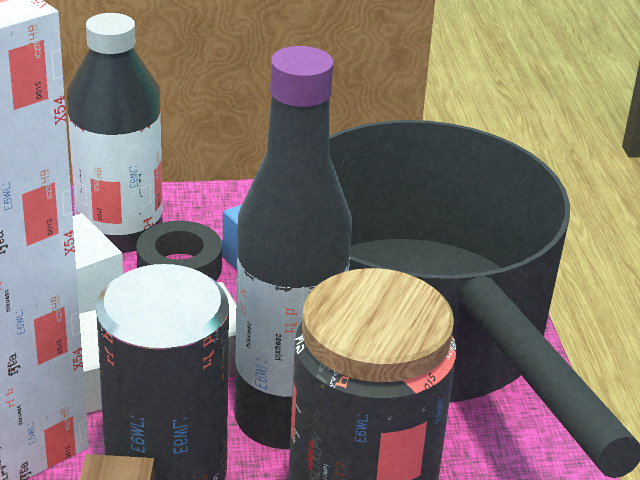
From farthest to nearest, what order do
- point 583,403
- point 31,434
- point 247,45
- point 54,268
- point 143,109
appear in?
point 247,45, point 143,109, point 31,434, point 54,268, point 583,403

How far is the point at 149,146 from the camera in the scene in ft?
2.900

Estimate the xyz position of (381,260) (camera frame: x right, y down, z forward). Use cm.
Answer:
(4.1, 1.4, 91.9)

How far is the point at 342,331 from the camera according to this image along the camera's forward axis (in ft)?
2.093

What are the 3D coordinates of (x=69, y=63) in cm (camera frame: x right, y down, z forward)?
(-22.0, -15.5, 120.6)

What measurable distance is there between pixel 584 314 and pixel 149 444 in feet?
5.337

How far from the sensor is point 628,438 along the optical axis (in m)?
0.615

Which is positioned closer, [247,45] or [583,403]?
[583,403]

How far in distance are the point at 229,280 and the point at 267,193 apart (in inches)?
8.51

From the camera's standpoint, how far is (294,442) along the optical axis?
685 mm

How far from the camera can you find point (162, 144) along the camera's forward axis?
4.156ft

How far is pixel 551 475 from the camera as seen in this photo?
769 millimetres

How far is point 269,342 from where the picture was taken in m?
0.732

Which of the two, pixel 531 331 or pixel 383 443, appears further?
pixel 531 331

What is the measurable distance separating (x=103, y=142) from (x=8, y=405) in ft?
0.713

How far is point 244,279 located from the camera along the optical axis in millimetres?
723

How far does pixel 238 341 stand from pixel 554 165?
75.86 inches
